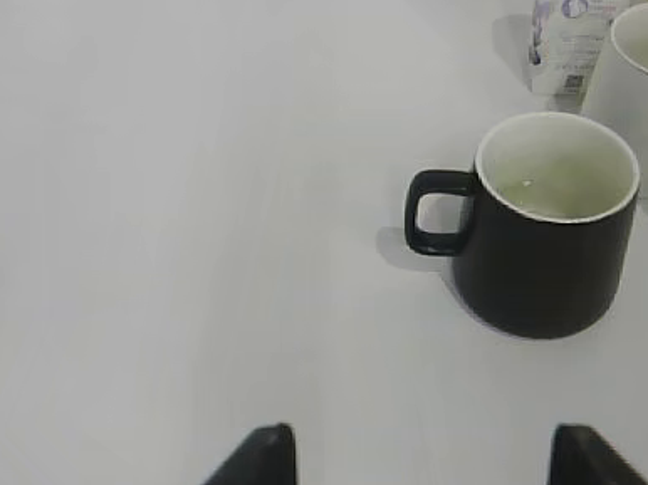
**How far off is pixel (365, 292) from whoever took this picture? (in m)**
around 0.449 m

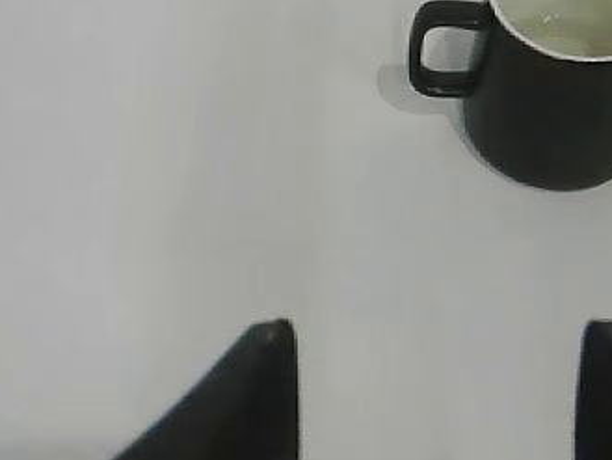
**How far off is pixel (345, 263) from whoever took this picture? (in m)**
around 0.402 m

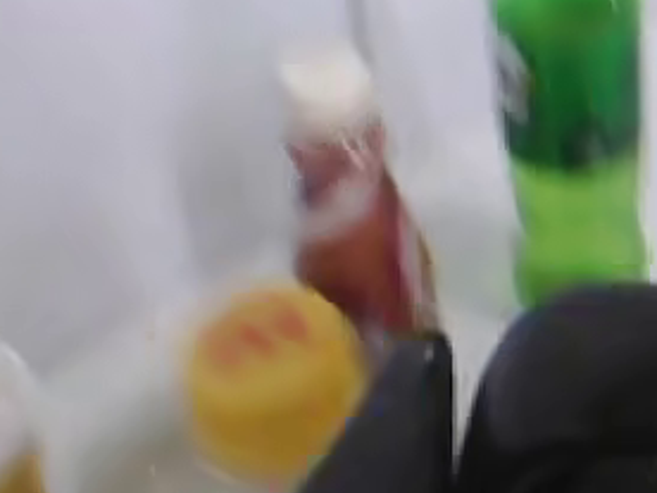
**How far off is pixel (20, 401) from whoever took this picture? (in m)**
around 0.428 m

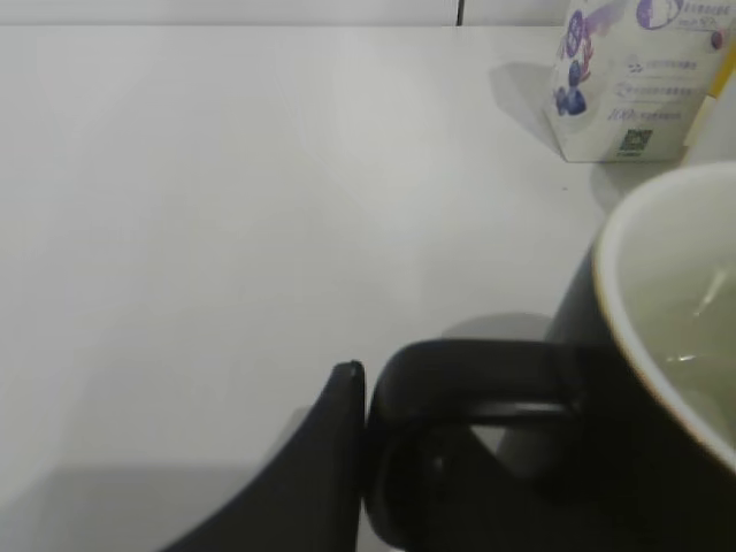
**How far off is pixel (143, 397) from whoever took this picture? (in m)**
around 0.165 m

